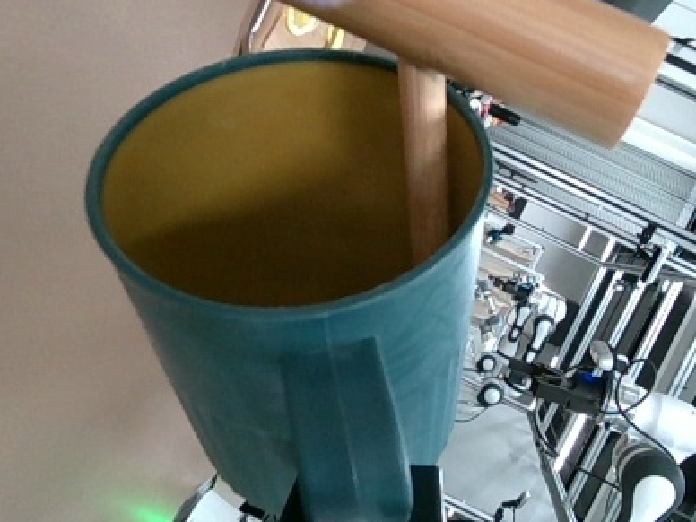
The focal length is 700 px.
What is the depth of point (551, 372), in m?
1.27
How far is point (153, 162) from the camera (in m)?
0.15
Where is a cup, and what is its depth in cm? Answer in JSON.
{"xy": [248, 210], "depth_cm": 17.9}
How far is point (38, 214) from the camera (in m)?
0.46
